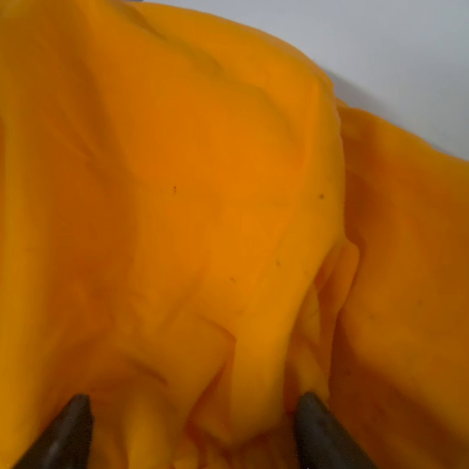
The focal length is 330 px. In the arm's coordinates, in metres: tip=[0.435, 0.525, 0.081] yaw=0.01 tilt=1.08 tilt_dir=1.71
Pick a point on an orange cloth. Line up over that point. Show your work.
Orange cloth: at (59, 189)
Spot straight below the gripper: (225, 425)
Gap right in the picture ≈ -0.035 m
Gap up in the picture ≈ 0.057 m
Picture right, in the arm's axes = (cos(yaw), sin(yaw)) = (cos(0.01), sin(0.01)) = (1.000, 0.010)
Picture up, in the arm's axes = (-sin(yaw), cos(yaw)) = (-0.010, 1.000)
Move = gap right * picture right + gap up * picture up = -0.035 * (1.000, 0.010) + 0.057 * (-0.010, 1.000) = (-0.036, 0.057) m
Target = tip + move = (0.435, 0.525) + (-0.036, 0.057) = (0.399, 0.582) m
Length of the move = sqrt((-0.036)^2 + 0.057^2) = 0.067 m
Lined up already (within 0.02 m)? 0.067 >= 0.02, so no
